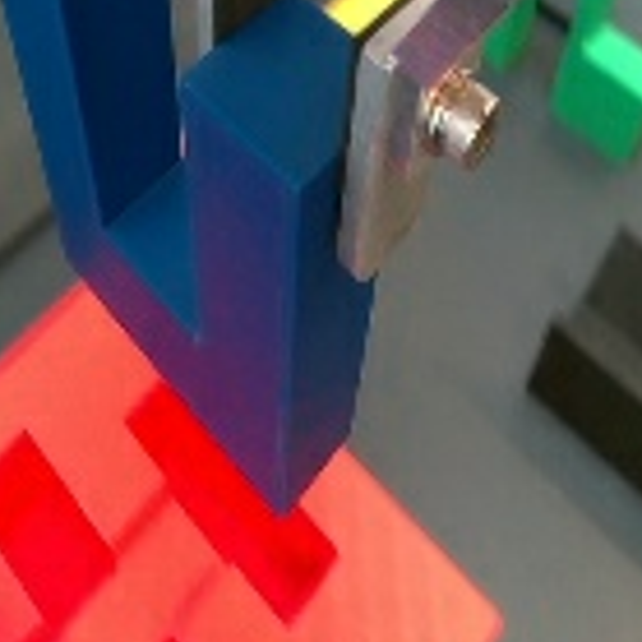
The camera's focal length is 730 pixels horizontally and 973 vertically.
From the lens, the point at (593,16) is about 476 mm away.
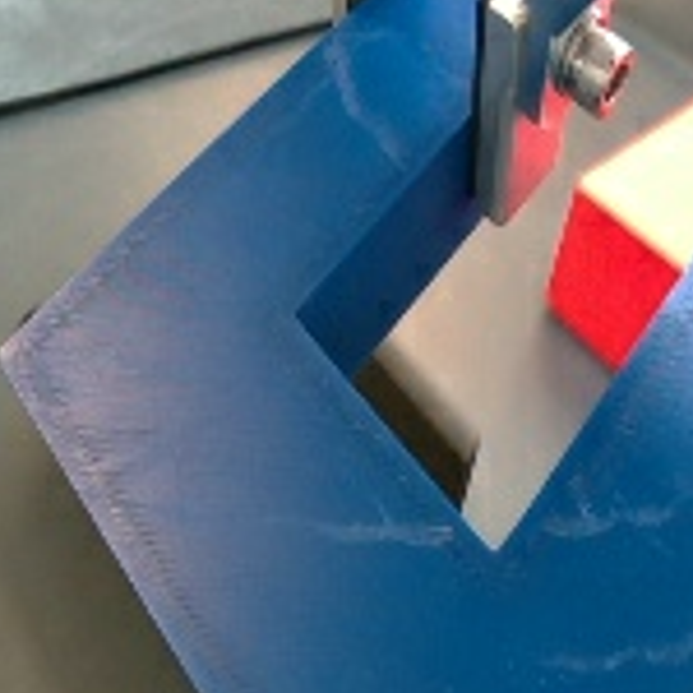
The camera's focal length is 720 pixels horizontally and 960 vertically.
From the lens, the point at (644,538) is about 99 mm away.
